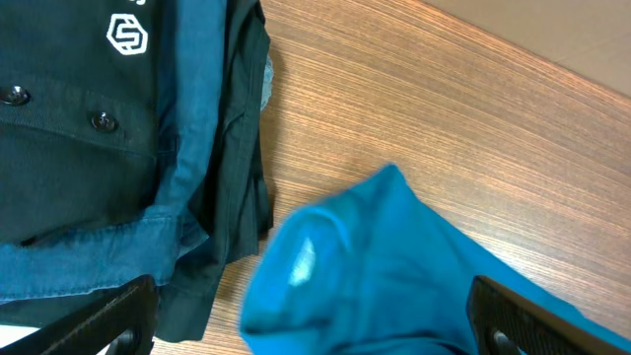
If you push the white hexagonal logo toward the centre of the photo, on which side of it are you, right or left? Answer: left
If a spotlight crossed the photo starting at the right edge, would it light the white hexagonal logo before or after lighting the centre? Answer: after
